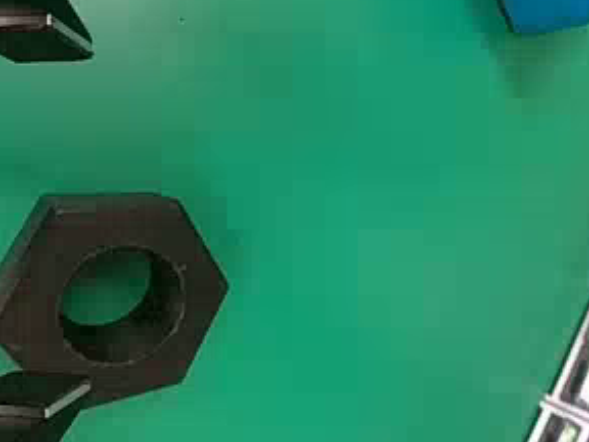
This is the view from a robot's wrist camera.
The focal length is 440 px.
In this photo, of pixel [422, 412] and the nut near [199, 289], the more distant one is pixel [422, 412].
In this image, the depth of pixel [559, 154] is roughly 465 mm.
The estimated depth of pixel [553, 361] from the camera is 520 mm.
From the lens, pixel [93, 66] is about 214 mm away.
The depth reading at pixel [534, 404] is 511 mm.
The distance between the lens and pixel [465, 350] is 420 mm.
